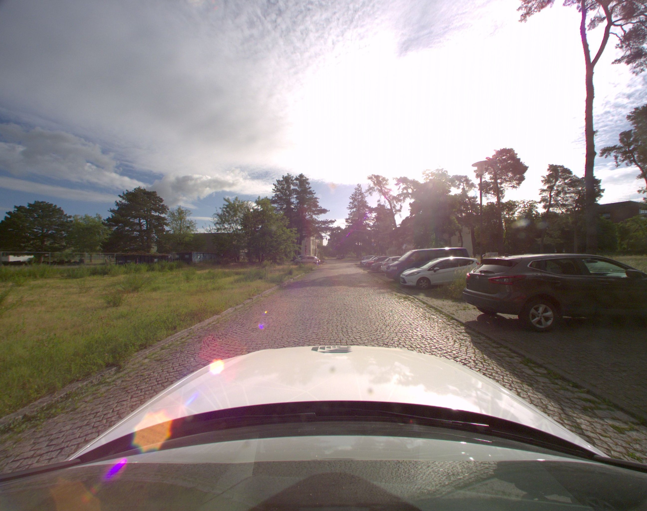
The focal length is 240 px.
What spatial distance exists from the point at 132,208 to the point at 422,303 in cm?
7138

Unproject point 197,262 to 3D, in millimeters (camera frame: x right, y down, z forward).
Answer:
(-16488, 1031, 30533)

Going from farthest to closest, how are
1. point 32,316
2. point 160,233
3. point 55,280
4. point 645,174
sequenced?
point 160,233, point 645,174, point 55,280, point 32,316

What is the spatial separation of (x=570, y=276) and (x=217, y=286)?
456 inches

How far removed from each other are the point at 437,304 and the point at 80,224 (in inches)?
3338

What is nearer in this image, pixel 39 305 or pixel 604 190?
pixel 39 305

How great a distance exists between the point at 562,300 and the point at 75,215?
94.7 metres

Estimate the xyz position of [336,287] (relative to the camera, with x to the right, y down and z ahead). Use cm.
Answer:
(41, 158, 1155)

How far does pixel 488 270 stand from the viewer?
18.4ft

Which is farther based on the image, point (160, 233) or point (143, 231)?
point (160, 233)

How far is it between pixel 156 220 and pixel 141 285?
6404 centimetres

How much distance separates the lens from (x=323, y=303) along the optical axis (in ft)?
25.2

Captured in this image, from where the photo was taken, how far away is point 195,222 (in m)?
63.1

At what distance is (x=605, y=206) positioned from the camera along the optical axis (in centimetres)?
4539

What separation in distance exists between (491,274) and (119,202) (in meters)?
73.6

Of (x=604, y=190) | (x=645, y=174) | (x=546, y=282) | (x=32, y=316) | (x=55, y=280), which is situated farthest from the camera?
(x=604, y=190)

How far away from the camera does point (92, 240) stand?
61.1 m

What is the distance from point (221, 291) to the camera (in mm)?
10003

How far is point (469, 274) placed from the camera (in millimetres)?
6308

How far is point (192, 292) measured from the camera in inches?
399

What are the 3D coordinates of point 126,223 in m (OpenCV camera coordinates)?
(-45.09, -6.85, 54.20)

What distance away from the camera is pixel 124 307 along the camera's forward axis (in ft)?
24.1

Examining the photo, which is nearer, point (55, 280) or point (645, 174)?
point (55, 280)
